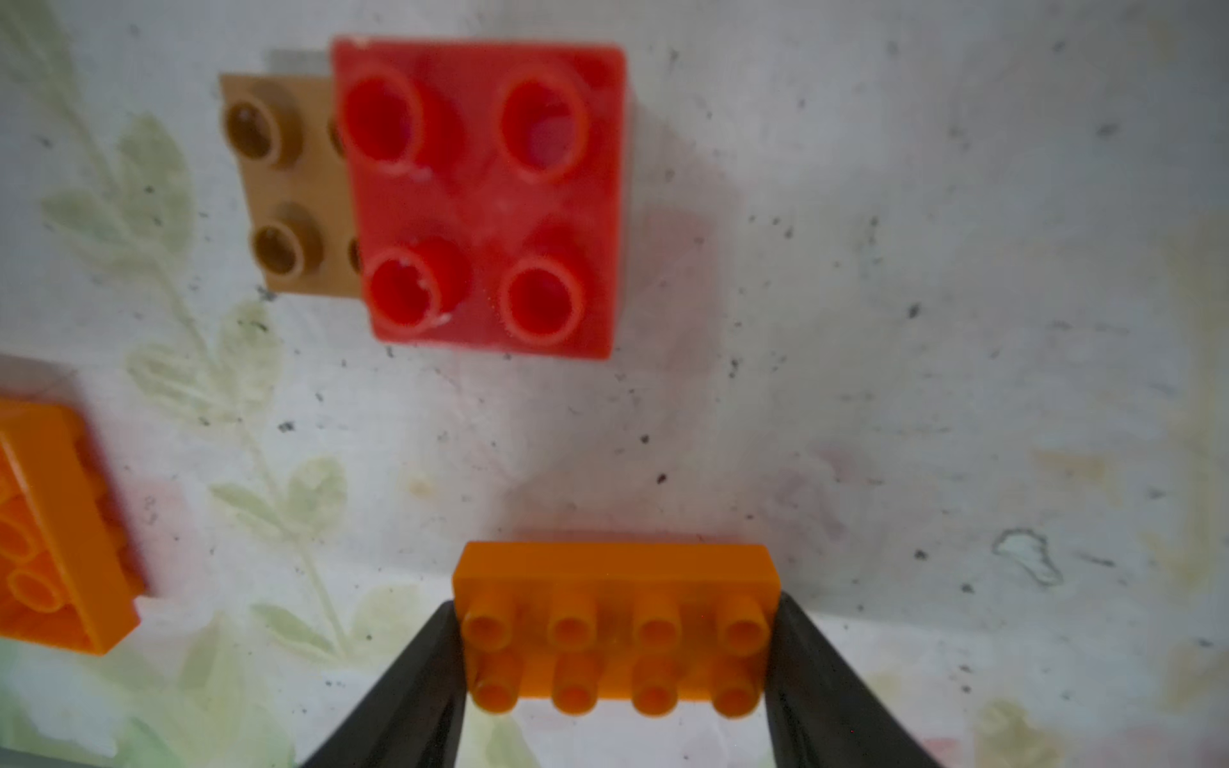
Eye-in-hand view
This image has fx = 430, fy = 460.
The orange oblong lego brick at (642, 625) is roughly 3.1 cm across.
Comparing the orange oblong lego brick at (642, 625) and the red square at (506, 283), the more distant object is the orange oblong lego brick.
